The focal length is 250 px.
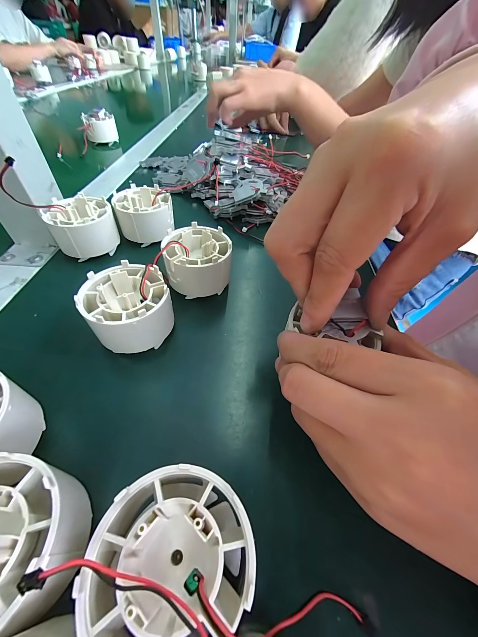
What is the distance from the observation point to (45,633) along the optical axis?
0.222 feet

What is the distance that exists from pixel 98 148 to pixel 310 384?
56.8cm

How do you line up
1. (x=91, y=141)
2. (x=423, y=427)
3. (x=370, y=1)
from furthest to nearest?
(x=370, y=1)
(x=91, y=141)
(x=423, y=427)

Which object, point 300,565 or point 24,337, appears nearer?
point 300,565

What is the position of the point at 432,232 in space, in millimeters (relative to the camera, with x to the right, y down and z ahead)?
(77, -34, 100)

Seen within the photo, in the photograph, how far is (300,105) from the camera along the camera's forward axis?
335mm

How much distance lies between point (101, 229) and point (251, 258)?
0.435 feet

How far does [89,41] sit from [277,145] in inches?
71.37

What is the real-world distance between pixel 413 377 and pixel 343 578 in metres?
0.091

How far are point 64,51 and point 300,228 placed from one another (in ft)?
5.639

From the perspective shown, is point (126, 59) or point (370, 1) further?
point (126, 59)

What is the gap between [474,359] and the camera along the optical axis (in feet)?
0.545

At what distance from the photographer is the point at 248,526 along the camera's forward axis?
0.273ft

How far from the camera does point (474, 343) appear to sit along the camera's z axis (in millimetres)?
174

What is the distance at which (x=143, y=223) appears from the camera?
0.729 ft

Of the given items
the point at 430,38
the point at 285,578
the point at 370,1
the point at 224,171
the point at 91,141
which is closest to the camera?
the point at 285,578

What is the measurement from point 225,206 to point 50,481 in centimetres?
25.8

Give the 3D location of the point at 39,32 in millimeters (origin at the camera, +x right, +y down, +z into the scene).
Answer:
(-1053, -1508, 1318)

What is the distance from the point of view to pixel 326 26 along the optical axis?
559mm

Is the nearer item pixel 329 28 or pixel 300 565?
pixel 300 565

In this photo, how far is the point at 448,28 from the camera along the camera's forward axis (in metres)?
0.149

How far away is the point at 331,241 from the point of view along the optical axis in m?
0.098

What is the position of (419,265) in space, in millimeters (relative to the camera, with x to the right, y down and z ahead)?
(78, -23, 108)
